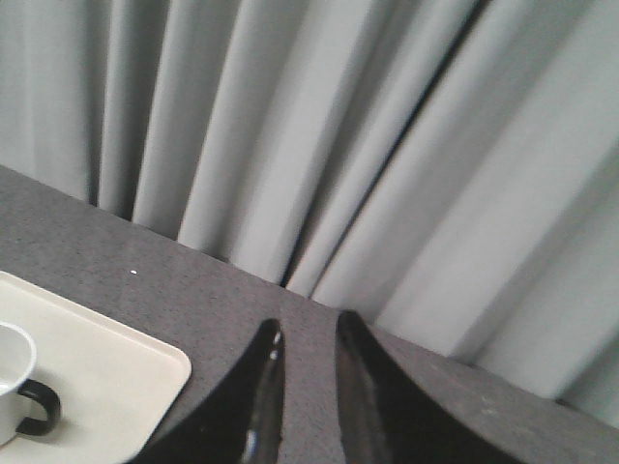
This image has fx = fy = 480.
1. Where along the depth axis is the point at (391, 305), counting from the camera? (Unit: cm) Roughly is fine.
Its depth is about 78 centimetres.
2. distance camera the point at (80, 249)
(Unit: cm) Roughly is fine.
69 centimetres, roughly.
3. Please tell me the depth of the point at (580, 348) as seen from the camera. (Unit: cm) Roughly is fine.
Roughly 69 centimetres.
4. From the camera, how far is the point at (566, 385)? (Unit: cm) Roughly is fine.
Somewhere near 72 centimetres.
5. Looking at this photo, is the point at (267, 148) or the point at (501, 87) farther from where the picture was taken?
The point at (267, 148), I'd say.
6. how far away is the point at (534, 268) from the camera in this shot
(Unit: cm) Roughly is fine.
Roughly 66 centimetres.
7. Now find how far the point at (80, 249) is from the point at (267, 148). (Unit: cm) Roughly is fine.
That's roughly 31 centimetres.
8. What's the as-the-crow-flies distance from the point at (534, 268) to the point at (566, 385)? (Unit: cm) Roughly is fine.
approx 21 centimetres
